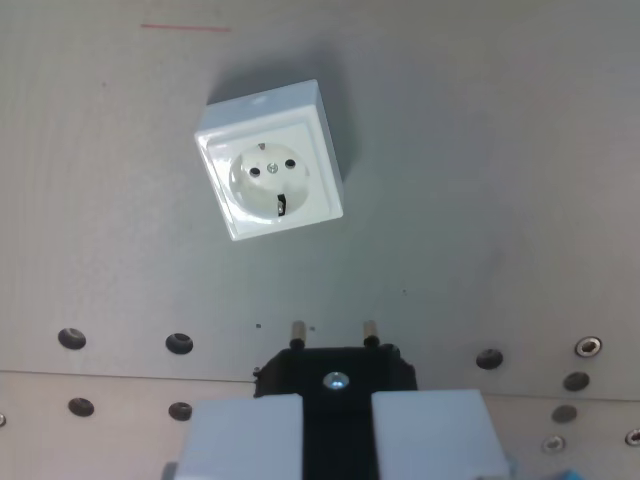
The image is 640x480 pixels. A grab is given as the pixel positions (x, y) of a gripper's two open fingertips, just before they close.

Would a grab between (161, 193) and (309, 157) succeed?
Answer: No

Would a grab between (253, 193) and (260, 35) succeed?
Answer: No

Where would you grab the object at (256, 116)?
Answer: [[199, 174], [350, 137]]

